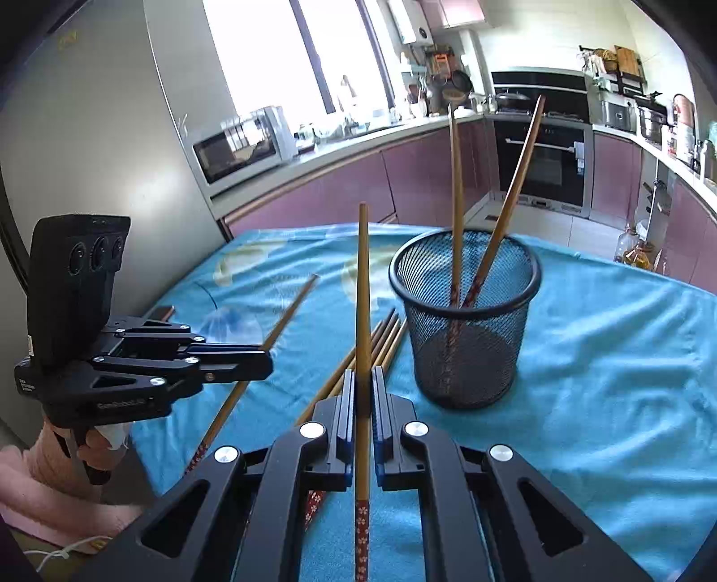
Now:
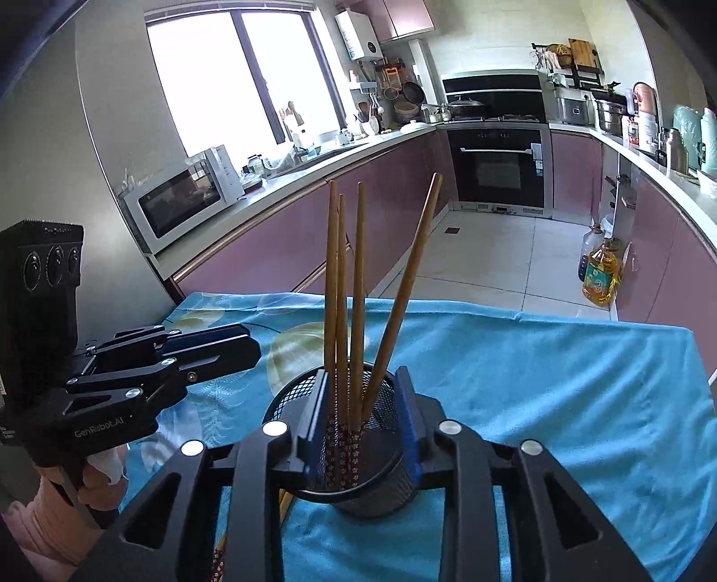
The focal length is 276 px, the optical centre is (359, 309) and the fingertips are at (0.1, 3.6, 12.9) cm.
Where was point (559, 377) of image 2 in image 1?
[618, 301]
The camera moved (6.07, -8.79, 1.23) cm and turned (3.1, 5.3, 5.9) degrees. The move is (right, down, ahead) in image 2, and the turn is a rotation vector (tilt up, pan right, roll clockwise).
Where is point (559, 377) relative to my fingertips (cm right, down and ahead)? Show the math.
In image 1: (618, 301)
Lens distortion: too large to triangulate
Estimated depth ≈ 20.4 cm
Right of the camera ≈ 18.8 cm
Down from the camera ≈ 6.3 cm
Offset = (right, down, depth) - fingertips = (18.8, 6.3, 20.4) - (0.1, 3.6, 12.9) = (18.7, 2.7, 7.5) cm
Between the fingers? no
